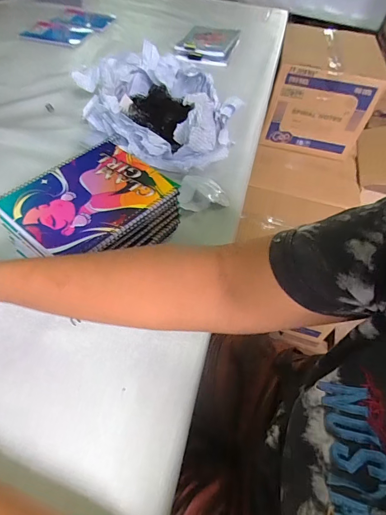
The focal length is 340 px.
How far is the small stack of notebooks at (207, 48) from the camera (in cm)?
102.2
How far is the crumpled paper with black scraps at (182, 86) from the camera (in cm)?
66.4
